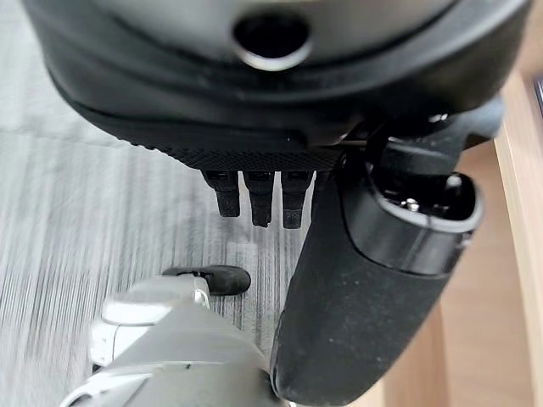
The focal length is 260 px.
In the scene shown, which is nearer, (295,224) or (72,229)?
(295,224)

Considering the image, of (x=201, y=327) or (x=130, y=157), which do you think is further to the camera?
(x=130, y=157)

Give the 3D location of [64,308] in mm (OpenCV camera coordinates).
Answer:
(-406, 173, 476)

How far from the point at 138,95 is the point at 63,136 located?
665 mm

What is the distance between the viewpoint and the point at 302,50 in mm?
43

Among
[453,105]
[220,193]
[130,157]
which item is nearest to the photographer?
[453,105]

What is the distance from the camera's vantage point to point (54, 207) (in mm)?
505

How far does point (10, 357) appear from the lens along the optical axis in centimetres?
43.2

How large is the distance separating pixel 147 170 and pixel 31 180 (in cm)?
20.4

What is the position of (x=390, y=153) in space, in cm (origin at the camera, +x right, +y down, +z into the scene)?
(2.2, -1.3, 5.3)

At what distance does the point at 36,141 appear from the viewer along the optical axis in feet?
1.696

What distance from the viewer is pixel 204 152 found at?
8.0cm

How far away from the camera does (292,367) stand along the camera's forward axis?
7.7cm

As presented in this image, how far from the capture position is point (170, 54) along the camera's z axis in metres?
0.043

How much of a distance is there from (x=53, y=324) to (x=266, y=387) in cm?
54.3

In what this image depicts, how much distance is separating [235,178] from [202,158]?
0.061 m

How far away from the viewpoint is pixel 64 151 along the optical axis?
20.90 inches

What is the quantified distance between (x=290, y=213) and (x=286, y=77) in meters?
0.124

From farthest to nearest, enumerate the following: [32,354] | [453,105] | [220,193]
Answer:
[32,354], [220,193], [453,105]

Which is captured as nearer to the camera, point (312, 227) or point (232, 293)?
point (312, 227)

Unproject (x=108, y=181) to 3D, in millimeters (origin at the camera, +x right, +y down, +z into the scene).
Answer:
(-371, -69, 546)

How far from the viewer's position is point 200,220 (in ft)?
1.941

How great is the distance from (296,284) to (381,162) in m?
0.041
